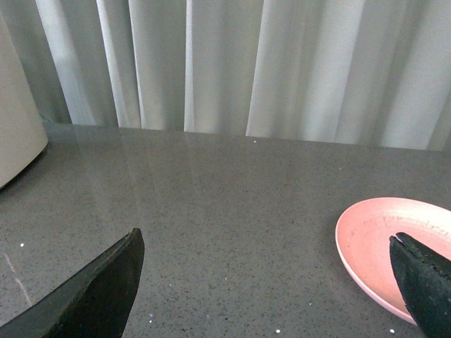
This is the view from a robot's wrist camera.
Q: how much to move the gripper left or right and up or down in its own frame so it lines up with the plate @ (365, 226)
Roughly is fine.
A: 7 inches to the right, then 9 inches down
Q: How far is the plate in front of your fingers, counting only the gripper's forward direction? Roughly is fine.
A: about 11 inches
